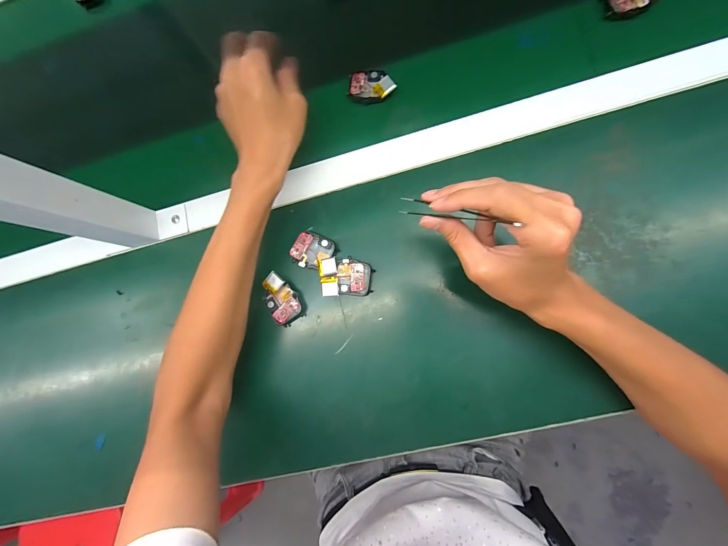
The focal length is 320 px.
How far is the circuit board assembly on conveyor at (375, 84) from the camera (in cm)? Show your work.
Endpoints: (348, 89), (397, 85)
Real span ≈ 5.7 cm
Span in pixels = √((397 - 348)² + (89 - 85)²) = 49 px
Depth = focal length · real span / span in pixels = 320 · 5.7 / 49 = 37.2 cm
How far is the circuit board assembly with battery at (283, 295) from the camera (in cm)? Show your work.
Endpoints: (269, 273), (293, 321)
Real span ≈ 6.1 cm
Span in pixels = √((293 - 269)² + (321 - 273)²) = 54 px
Depth = focal length · real span / span in pixels = 320 · 6.1 / 54 = 36.1 cm
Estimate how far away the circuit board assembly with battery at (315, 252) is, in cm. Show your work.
Endpoints: (296, 238), (334, 256)
Real span ≈ 4.8 cm
Span in pixels = √((334 - 296)² + (256 - 238)²) = 42 px
Depth = focal length · real span / span in pixels = 320 · 4.8 / 42 = 36.6 cm
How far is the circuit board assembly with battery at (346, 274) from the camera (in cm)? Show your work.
Endpoints: (319, 271), (372, 271)
Real span ≈ 6.0 cm
Span in pixels = 372 - 319 = 53 px
Depth = focal length · real span / span in pixels = 320 · 6.0 / 53 = 36.2 cm
